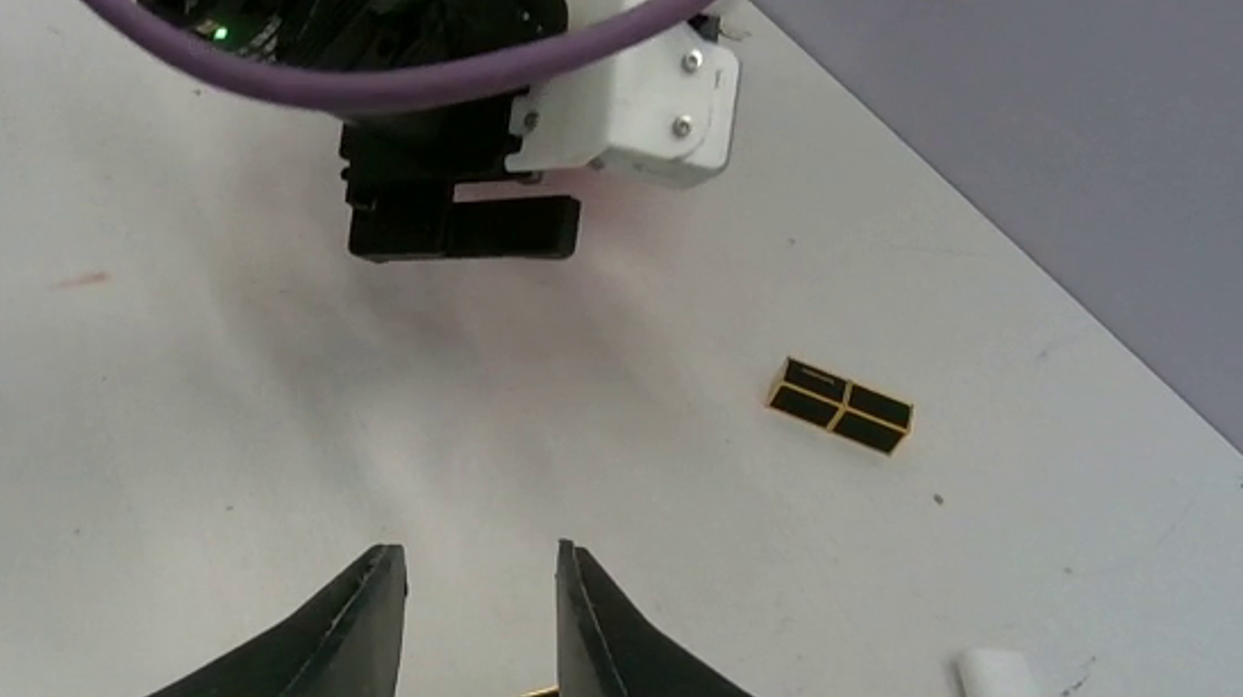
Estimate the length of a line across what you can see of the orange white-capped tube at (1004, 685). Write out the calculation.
True size ≈ 3.2 cm
Edge pixels: (962, 685), (1035, 685)
Apparent size = 1035 - 962 = 73 px
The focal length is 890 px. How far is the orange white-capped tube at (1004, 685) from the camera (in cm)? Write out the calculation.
Depth = focal length * true size / apparent size = 890 * 3.2 / 73 = 39.0 cm
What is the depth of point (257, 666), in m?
0.092
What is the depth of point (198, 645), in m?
0.373
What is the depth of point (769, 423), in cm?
49.4
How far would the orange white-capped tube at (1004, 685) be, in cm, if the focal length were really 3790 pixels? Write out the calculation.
Depth = focal length * true size / apparent size = 3790 * 3.2 / 73 = 166.1 cm
